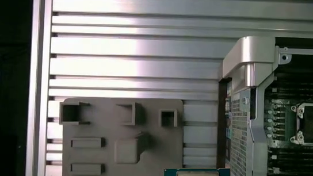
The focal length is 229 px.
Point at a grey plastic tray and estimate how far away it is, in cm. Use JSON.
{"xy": [103, 154], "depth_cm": 41.2}
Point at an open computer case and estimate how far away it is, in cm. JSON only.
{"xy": [248, 62], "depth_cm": 25.7}
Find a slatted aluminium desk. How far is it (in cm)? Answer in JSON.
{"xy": [133, 27], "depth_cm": 42.5}
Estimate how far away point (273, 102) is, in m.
0.40
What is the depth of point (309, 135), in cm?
40.0
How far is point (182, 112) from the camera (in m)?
0.42
